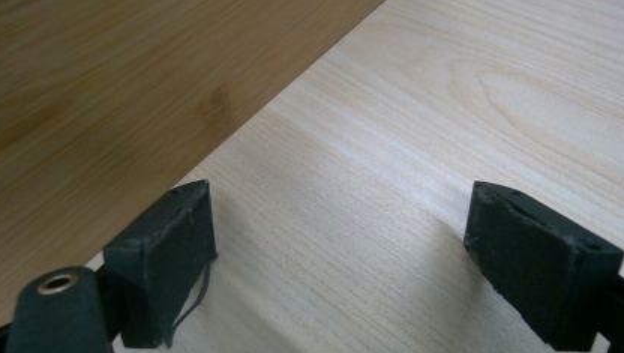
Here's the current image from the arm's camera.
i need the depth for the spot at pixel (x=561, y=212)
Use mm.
approx. 106 millimeters
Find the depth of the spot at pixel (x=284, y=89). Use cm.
approx. 13.4 centimeters
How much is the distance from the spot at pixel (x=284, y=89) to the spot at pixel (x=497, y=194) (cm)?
approx. 8.8 centimeters
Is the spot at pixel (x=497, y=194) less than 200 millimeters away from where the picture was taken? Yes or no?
yes
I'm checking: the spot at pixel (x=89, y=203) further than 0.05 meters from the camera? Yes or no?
yes
